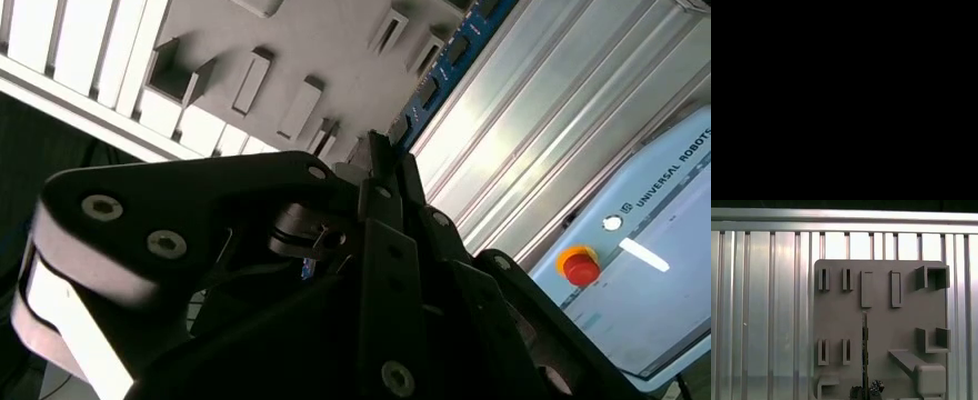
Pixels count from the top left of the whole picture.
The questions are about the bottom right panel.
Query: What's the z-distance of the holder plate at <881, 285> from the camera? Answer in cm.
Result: around 38.5 centimeters
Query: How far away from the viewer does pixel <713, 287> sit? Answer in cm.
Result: around 38.2 centimeters
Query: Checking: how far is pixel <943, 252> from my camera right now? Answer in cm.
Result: around 39.8 centimeters
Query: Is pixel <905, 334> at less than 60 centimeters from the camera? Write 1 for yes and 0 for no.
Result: 1
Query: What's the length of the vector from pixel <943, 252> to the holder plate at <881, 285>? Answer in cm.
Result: around 12.0 centimeters
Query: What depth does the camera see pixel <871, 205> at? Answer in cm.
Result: around 120.7 centimeters
